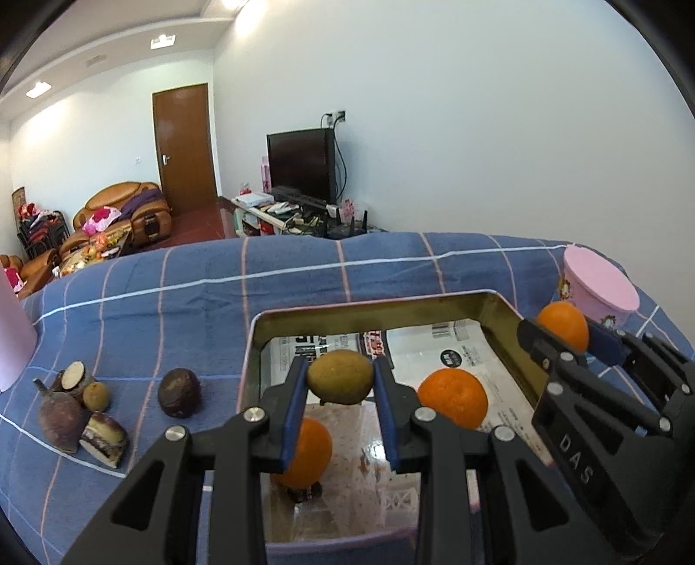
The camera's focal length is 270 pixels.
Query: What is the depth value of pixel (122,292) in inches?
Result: 8.4
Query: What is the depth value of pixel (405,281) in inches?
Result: 9.2
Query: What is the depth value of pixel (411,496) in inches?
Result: 4.5
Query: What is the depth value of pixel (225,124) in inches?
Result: 107.4
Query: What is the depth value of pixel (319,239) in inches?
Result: 9.9
